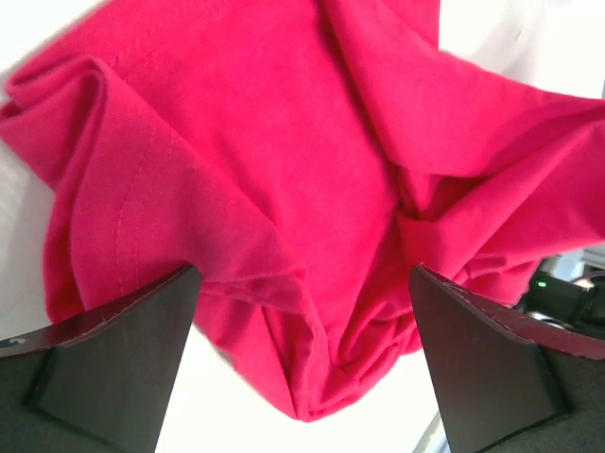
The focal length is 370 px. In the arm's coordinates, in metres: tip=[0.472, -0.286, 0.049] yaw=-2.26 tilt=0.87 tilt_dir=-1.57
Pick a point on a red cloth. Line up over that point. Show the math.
Red cloth: pixel (297, 148)
Where the gripper would land: (281, 265)
Offset right in the image ≈ 0.022 m
Offset up in the image ≈ 0.044 m
Image right, in the arm's axes = (cos(yaw), sin(yaw)) = (cos(-2.26), sin(-2.26)) = (-0.636, -0.772)
Image up, in the arm's axes = (-sin(yaw), cos(yaw)) = (0.772, -0.636)
Move = offset right × image right + offset up × image up = 0.022 × (-0.636, -0.772) + 0.044 × (0.772, -0.636) = (0.020, -0.045) m
Goal = tip + move = (0.472, -0.286) + (0.020, -0.045) = (0.492, -0.331) m
Distance to move = √(0.020² + (-0.045)²) = 0.049 m
Lined up already (within 0.02 m)? 0.049 ≥ 0.02, so no
